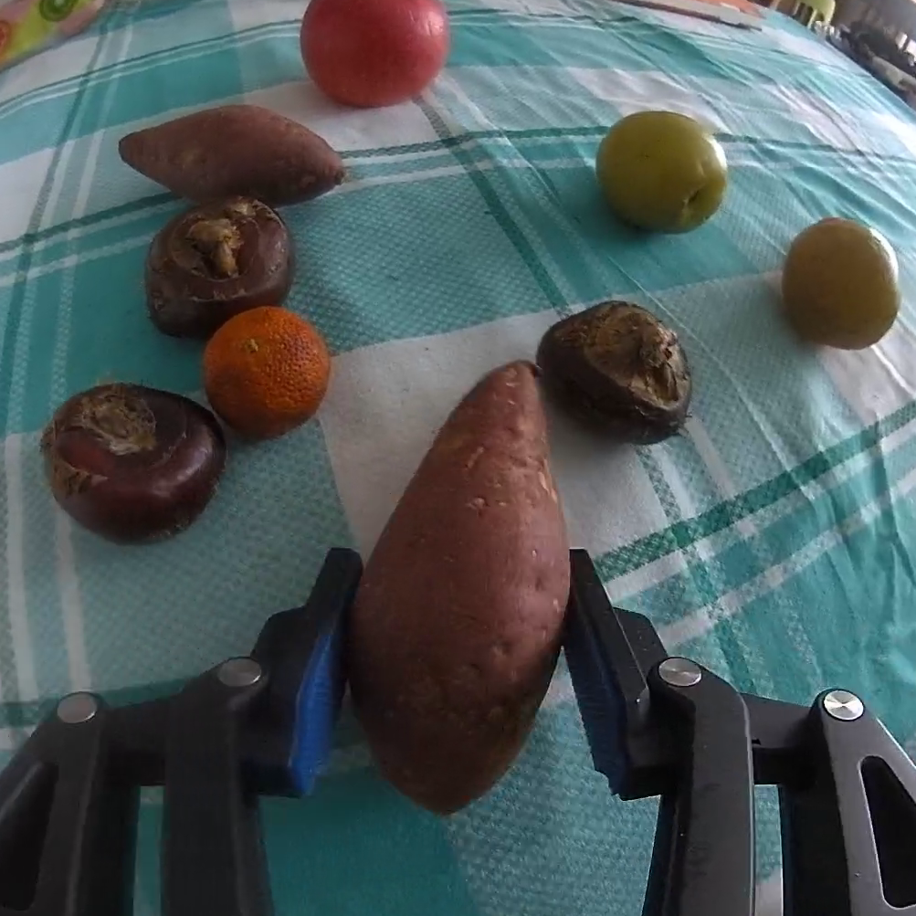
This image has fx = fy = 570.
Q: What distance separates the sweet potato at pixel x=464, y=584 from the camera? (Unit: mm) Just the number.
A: 89
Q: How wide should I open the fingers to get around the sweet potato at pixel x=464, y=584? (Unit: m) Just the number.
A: 0.036
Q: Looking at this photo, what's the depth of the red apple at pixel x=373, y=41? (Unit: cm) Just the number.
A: 19.2
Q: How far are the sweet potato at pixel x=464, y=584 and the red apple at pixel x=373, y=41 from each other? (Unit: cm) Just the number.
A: 21.2
